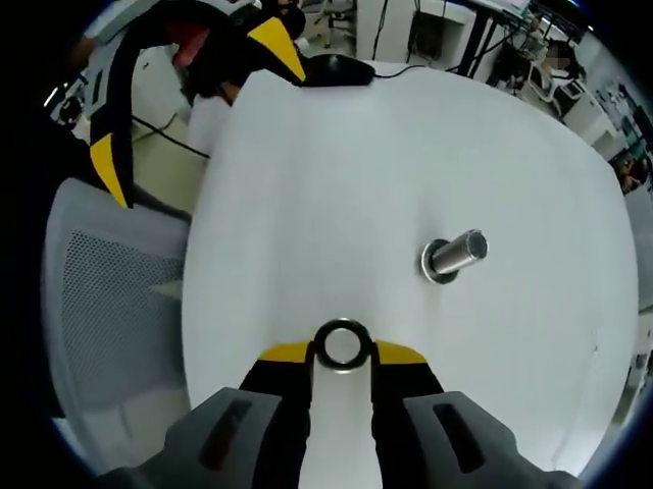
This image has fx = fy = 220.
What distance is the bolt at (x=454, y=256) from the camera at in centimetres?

11.7

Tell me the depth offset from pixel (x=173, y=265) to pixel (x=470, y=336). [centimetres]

-3.6

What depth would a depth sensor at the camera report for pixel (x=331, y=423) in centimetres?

13.9

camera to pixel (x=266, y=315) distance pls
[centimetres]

16.5

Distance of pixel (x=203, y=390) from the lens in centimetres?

14.9

